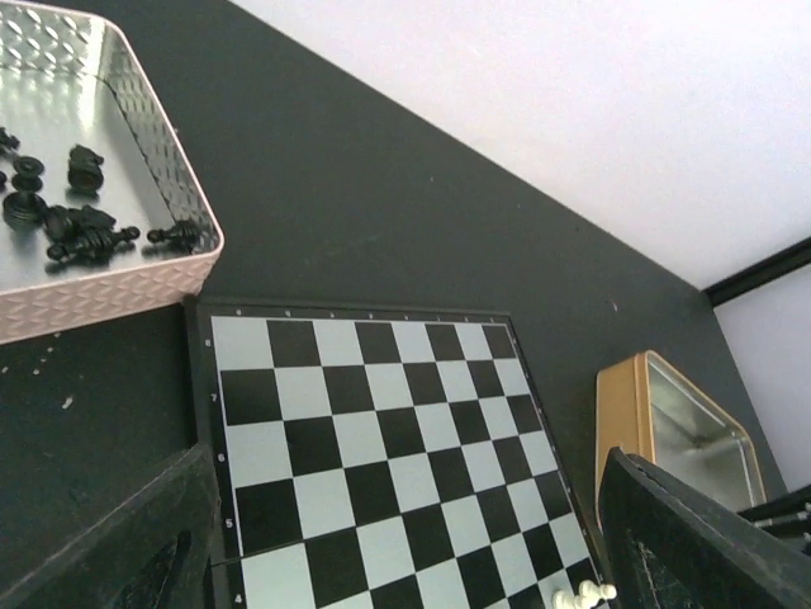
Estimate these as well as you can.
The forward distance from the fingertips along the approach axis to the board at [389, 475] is 155 millimetres.
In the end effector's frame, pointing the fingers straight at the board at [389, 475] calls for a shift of 14 millimetres left and 150 millimetres down.
